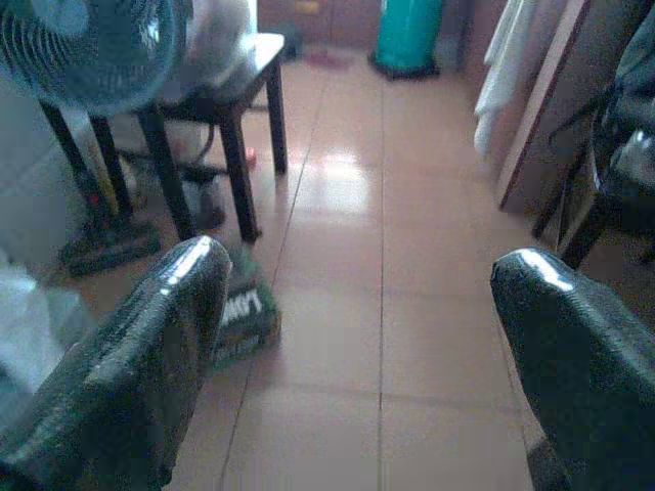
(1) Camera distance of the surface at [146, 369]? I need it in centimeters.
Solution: 6.2 centimetres.
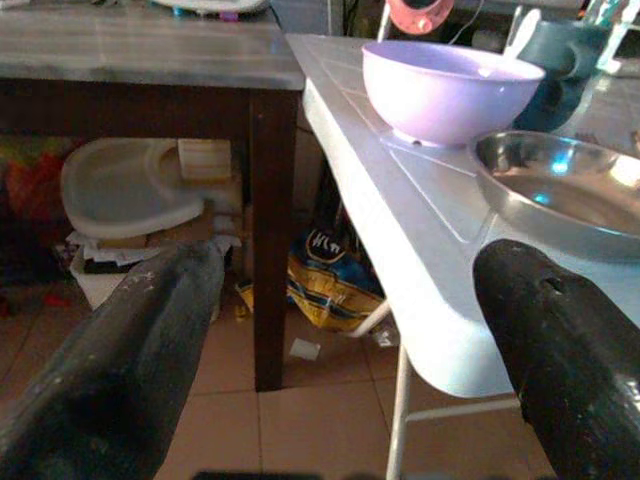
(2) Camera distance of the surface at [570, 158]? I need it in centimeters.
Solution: 28.9 centimetres.
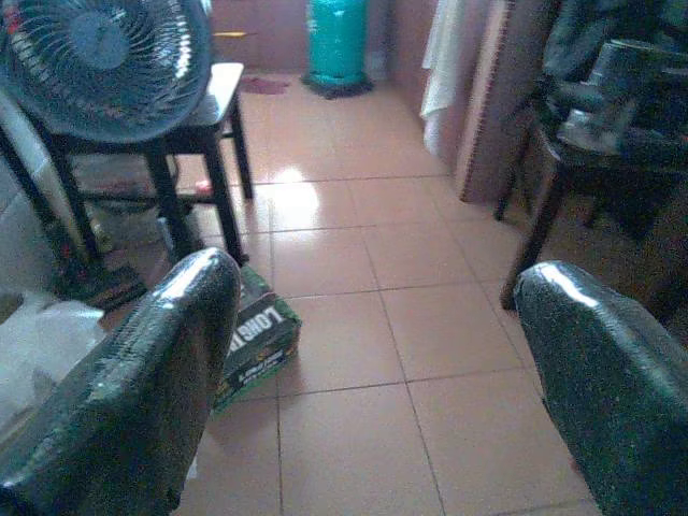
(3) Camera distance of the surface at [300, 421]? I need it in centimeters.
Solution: 85.8 centimetres.
